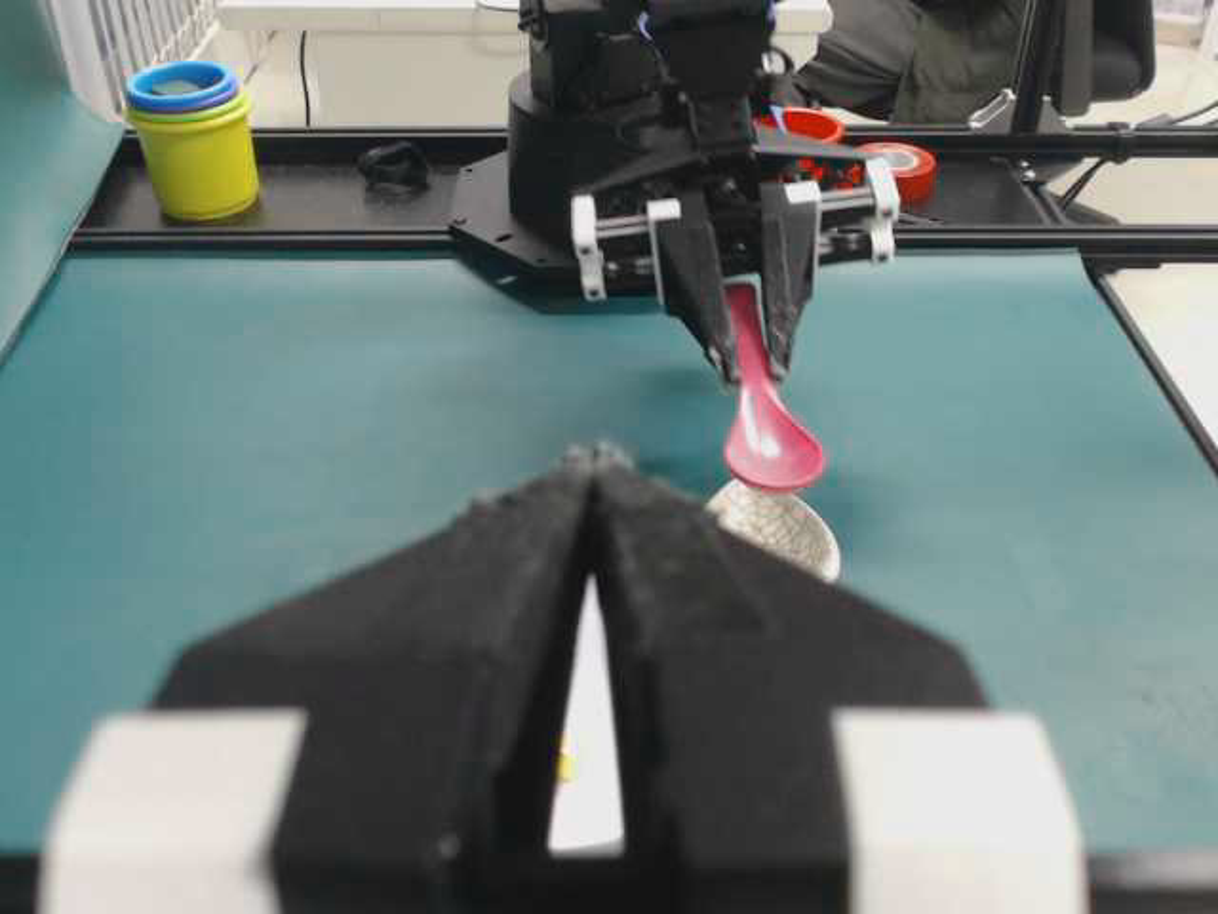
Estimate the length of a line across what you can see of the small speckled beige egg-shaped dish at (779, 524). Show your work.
Physical size ≈ 6.0 cm
Edges: (719, 490), (840, 552)
Size in pixels = √((840 − 719)² + (552 − 490)²) = 136 px
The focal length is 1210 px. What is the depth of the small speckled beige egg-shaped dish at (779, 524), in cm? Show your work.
Depth = focal length × physical size / size in pixels = 1210 × 6.0 / 136 = 53.4 cm
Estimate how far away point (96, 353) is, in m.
0.671
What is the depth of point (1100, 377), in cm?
65.4
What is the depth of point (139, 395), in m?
0.641
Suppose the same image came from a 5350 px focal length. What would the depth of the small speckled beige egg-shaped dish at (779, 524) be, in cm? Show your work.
Depth = focal length × physical size / size in pixels = 5350 × 6.0 / 136 = 236.0 cm
